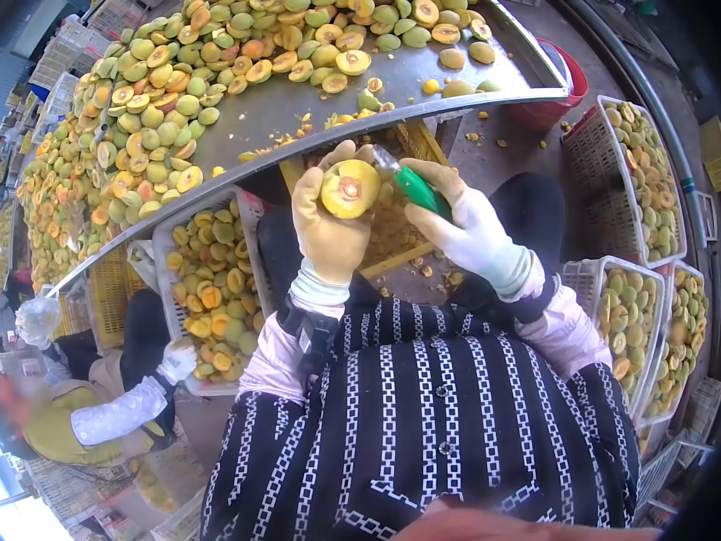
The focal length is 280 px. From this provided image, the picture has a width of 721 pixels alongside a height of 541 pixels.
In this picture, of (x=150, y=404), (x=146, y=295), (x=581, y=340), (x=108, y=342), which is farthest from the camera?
(x=108, y=342)

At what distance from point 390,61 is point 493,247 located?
465 mm

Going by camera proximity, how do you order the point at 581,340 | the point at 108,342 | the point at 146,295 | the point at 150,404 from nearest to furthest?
1. the point at 581,340
2. the point at 150,404
3. the point at 146,295
4. the point at 108,342

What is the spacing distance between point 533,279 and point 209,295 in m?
0.744

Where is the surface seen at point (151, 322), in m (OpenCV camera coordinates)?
(-0.592, 0.151, 0.615)

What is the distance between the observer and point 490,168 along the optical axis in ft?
2.675

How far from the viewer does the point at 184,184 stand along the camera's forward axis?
0.472 m

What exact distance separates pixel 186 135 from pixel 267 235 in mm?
337

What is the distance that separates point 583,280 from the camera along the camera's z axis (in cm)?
56.4

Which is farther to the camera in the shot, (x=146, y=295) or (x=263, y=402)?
(x=146, y=295)

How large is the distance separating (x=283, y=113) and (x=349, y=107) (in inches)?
5.32

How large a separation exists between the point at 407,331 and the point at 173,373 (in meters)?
0.671

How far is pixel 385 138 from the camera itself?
32.99 inches

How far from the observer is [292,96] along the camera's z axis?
1.576ft

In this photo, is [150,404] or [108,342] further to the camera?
[108,342]

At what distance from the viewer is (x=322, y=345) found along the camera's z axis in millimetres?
261

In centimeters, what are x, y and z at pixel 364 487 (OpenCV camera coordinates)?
(0.7, 15.4, 15.2)

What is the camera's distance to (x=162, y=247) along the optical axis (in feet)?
2.215

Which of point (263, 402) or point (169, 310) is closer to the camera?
point (263, 402)

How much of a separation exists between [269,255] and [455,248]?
1.086 ft

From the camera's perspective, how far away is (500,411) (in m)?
0.193

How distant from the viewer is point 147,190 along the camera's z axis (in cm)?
48.2

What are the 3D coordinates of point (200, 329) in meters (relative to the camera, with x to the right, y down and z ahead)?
(-0.437, 0.165, 0.657)
